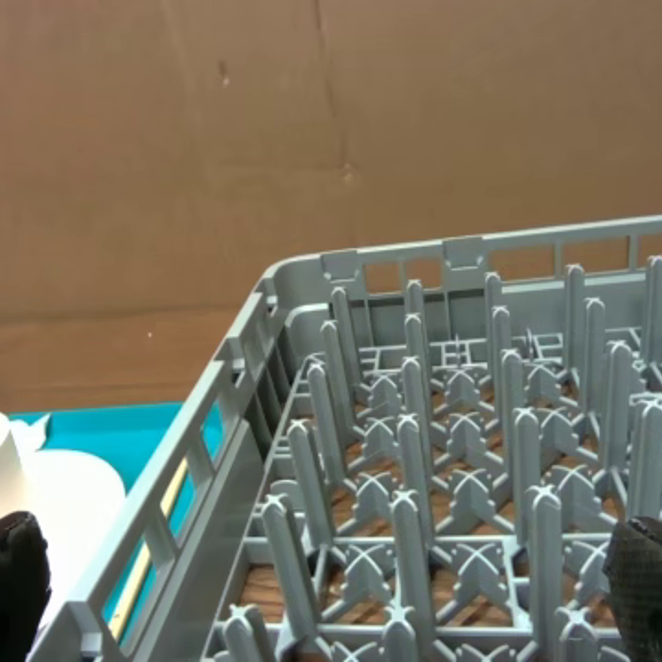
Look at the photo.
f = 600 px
**Measure how far the teal tray at x=114, y=433 is from the gripper's fingertips. In centimetres, please.**
41.5

